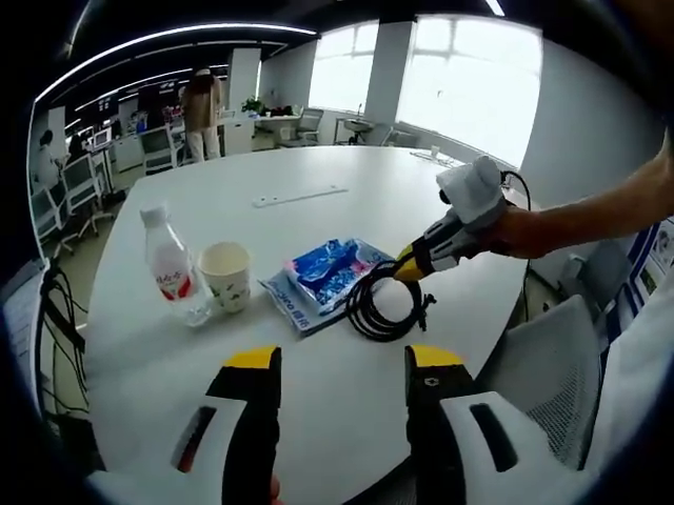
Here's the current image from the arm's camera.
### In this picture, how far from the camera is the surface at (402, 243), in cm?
48.1 cm.

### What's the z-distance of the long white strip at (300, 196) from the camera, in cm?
60.1 cm.

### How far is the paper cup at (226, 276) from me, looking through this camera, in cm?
23.5 cm.

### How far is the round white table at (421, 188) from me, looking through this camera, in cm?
81.5 cm.

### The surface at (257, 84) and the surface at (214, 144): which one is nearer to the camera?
The surface at (214, 144).

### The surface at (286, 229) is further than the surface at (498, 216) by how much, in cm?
25.6 cm.

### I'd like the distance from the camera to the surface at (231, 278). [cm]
23.9 cm.

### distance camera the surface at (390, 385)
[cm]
23.0 cm.

